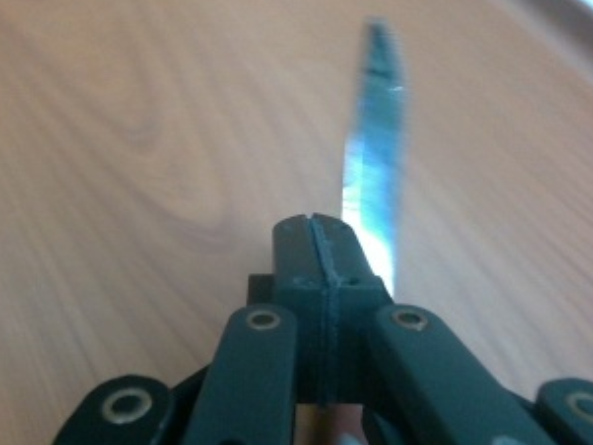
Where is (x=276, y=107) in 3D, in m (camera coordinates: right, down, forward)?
(-0.007, -0.041, 0.154)

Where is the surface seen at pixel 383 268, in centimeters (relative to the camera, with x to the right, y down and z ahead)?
(2.7, 1.5, 13.7)

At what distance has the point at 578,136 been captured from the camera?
146 millimetres

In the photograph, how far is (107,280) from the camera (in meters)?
0.140

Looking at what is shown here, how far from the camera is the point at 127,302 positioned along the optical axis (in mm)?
137

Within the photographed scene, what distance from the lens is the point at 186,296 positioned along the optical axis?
0.449 ft

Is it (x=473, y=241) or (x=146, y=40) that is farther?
(x=146, y=40)

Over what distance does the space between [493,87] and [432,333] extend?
0.115 meters

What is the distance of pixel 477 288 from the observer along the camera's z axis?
135 mm

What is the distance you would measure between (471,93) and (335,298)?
0.355 ft

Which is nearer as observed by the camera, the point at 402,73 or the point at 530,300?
the point at 530,300

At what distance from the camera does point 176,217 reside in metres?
0.144

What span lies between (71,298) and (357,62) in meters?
0.130

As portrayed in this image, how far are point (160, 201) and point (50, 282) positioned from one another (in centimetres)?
4.6

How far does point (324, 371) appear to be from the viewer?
3.10 inches

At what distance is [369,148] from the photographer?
0.149m

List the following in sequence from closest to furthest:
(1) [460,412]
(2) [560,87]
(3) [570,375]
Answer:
(1) [460,412] < (3) [570,375] < (2) [560,87]

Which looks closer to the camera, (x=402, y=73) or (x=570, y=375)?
(x=570, y=375)

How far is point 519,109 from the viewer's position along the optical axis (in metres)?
0.150

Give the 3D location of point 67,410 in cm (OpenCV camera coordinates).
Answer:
(-7.2, 5.9, 12.9)

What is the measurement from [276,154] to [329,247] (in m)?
0.065

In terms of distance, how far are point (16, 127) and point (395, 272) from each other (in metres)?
0.149

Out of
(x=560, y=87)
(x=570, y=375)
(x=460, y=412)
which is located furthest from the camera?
(x=560, y=87)
